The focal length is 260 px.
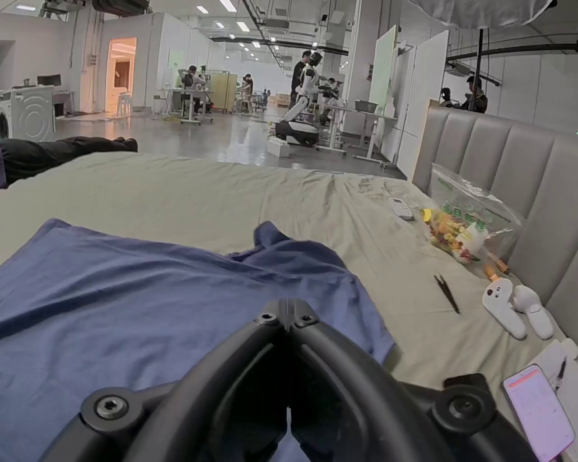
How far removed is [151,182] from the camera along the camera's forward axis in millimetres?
714

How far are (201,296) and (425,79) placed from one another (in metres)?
3.158

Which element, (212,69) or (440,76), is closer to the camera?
(440,76)

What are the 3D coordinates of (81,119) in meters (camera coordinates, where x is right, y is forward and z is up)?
(-5.172, 4.517, 2.509)

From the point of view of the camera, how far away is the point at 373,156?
3915 millimetres

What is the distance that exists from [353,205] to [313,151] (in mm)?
3179

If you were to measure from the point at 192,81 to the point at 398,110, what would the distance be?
4608mm

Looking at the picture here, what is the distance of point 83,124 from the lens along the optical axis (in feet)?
13.763

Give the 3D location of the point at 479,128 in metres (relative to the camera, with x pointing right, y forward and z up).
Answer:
(0.581, 0.592, 0.288)

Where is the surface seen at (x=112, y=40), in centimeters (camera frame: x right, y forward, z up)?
(-508.2, 466.4, 513.5)

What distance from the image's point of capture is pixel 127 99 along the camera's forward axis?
5.009 metres

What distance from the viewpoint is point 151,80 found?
5410 mm

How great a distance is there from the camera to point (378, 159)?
11.939 ft

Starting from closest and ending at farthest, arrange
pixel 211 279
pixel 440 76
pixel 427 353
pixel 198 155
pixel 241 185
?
1. pixel 427 353
2. pixel 211 279
3. pixel 241 185
4. pixel 440 76
5. pixel 198 155

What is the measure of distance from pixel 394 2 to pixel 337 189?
6.419 meters

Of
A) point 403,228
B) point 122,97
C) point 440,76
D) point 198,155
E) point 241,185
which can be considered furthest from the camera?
point 122,97

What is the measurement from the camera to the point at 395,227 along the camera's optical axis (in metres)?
0.643

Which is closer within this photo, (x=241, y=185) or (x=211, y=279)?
(x=211, y=279)

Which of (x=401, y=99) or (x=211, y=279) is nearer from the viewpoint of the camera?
(x=211, y=279)

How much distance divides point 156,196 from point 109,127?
5209 mm

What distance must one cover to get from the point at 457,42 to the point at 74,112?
40.312 ft

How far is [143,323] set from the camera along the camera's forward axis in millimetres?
300

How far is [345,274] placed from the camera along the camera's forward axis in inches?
17.37
